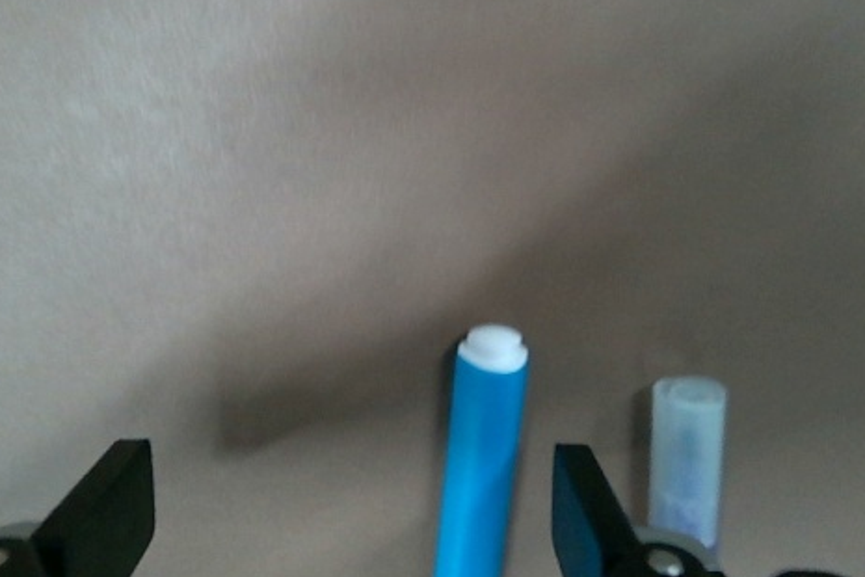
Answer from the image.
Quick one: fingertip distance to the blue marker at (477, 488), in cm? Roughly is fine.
Close to 3 cm.
